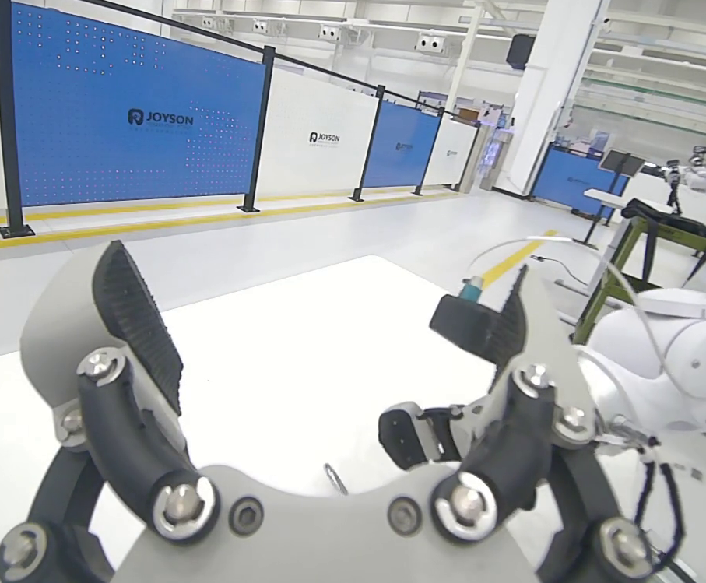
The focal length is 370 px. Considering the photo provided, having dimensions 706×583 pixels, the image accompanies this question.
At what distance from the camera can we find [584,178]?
5.25 meters

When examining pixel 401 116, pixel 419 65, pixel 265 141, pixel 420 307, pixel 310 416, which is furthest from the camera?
pixel 419 65

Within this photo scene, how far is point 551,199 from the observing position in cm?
556.5

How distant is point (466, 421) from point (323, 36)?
7.57 meters

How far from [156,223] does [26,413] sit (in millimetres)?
2025

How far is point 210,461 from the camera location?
362 mm

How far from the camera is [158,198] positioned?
7.216 feet

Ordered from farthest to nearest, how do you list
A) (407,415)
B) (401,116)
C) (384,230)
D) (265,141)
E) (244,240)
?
(401,116), (384,230), (265,141), (244,240), (407,415)

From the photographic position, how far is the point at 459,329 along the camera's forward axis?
267mm

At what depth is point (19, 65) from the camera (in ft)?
4.52

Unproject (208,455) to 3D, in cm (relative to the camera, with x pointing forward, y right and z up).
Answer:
(36.7, -14.0, -15.9)

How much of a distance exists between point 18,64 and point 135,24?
0.62 meters

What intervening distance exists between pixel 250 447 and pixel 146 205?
2.22 meters

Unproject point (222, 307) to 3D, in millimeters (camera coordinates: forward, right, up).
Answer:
(582, -206, -26)

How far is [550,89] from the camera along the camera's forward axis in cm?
457.1

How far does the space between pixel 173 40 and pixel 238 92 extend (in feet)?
1.65

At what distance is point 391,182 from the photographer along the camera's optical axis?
424.5 cm

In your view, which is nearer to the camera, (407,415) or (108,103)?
(407,415)

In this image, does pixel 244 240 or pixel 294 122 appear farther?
pixel 294 122

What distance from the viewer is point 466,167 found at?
5465mm

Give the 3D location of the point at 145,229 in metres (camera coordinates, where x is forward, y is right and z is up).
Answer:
(2.014, -1.167, 0.346)

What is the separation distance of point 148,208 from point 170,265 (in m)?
0.65
